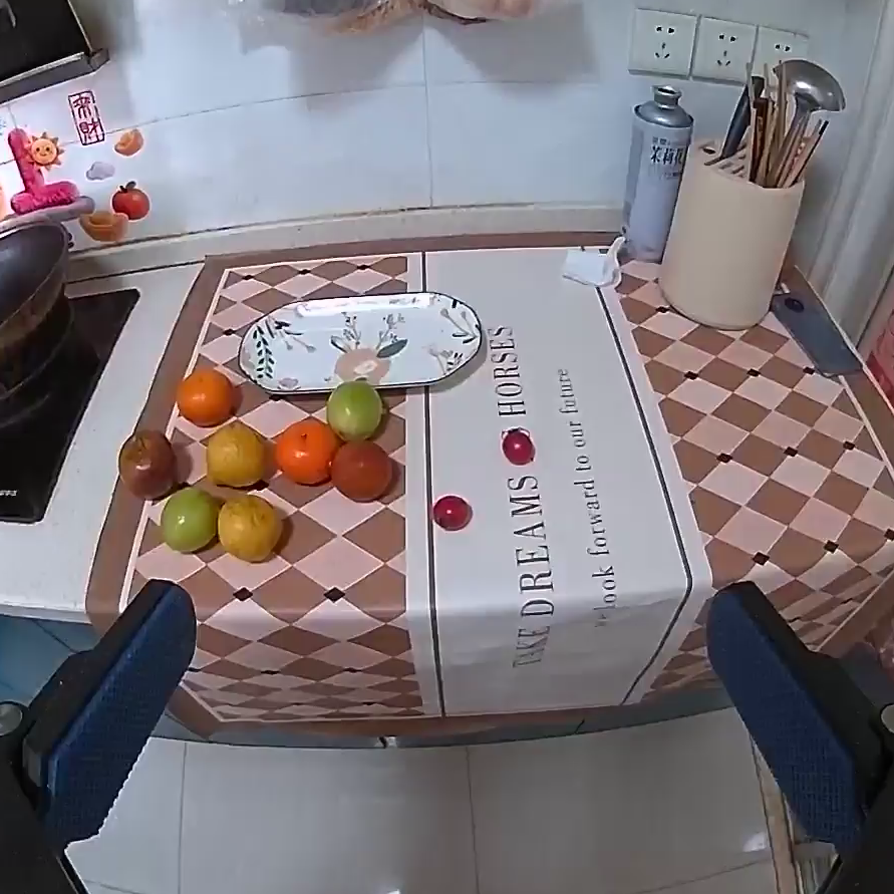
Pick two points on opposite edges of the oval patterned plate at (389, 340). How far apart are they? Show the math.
True size ≈ 28.5 cm
Opposite edges: (240, 351), (481, 335)
Size in the image = √((481 - 240)² + (351 - 335)²) = 242 px
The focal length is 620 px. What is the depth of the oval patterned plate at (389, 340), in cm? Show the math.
Distance = focal length · true size / size in the image = 620 · 28.5 / 242 = 73.0 cm
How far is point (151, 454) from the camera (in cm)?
56.8
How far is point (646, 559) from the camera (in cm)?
52.9
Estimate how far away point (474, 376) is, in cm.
69.3
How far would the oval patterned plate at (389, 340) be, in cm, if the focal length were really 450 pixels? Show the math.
Distance = focal length · true size / size in the image = 450 · 28.5 / 242 = 53.0 cm
